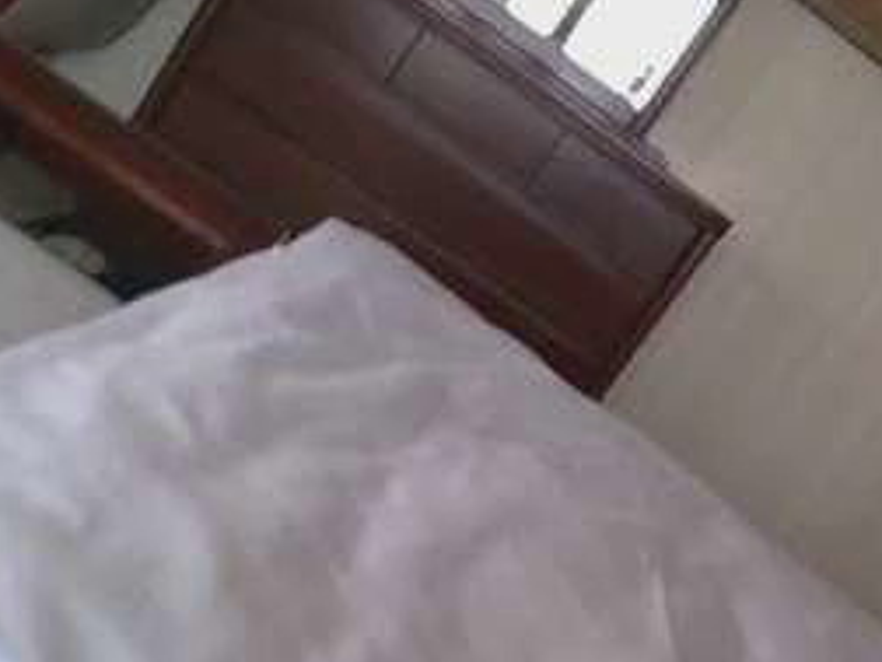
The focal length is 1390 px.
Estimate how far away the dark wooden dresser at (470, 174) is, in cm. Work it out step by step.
True span ≈ 113.2 cm
Edges: (201, 11), (671, 297)
Span in pixels = √((671 - 201)² + (297 - 11)²) = 550 px
Distance from the camera = focal length × true span / span in pixels = 1390 × 113.2 / 550 = 286.1 cm
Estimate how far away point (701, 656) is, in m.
0.966
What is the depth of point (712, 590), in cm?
114.7
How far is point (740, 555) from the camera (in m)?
1.348
